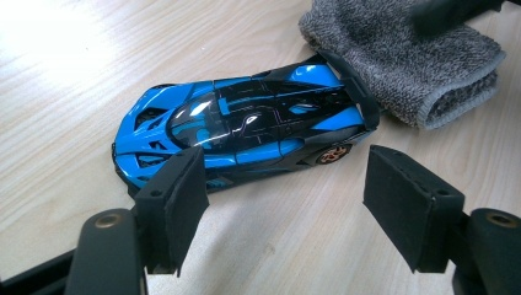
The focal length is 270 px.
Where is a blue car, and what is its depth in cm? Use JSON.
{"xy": [277, 121], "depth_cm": 14.7}
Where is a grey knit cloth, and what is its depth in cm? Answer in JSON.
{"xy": [429, 76], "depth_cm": 17.6}
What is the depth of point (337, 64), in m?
0.174
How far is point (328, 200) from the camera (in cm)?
15.9
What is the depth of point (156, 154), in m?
0.141
